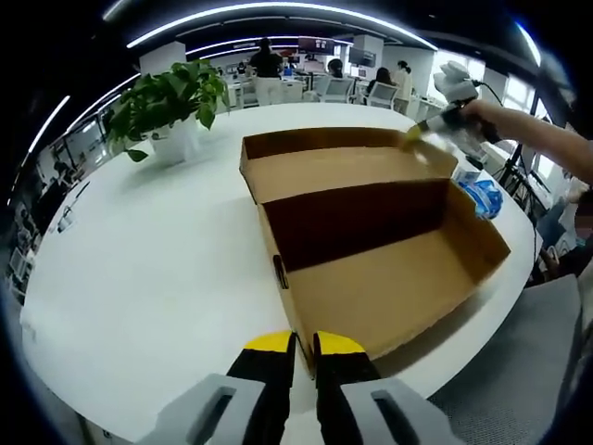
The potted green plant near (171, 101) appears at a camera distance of 267 mm.
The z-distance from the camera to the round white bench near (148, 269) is 226 mm.
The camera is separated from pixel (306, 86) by 2312 mm.
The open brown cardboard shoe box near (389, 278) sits 224 mm from the camera.
